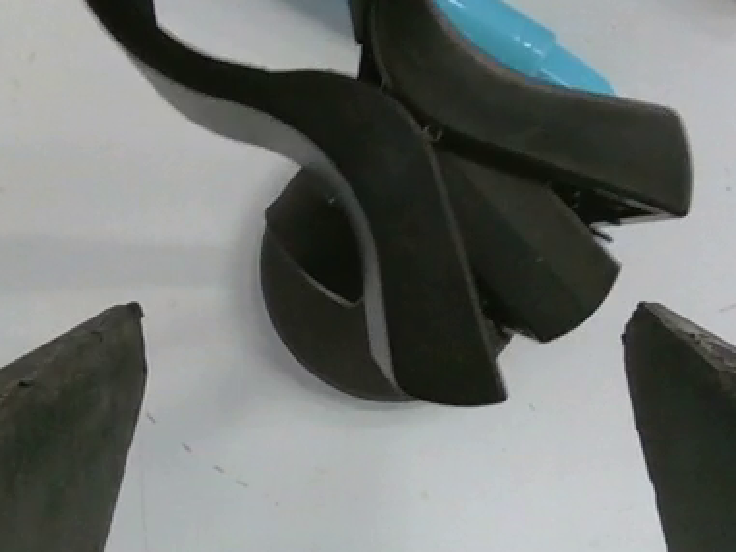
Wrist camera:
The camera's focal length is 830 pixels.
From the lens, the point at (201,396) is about 34.4 centimeters away.
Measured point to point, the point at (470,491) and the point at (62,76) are 24.5 centimeters apart.
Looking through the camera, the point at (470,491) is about 33.6 centimeters away.
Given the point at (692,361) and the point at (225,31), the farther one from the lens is the point at (225,31).
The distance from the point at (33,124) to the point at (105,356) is 26.0 centimeters.
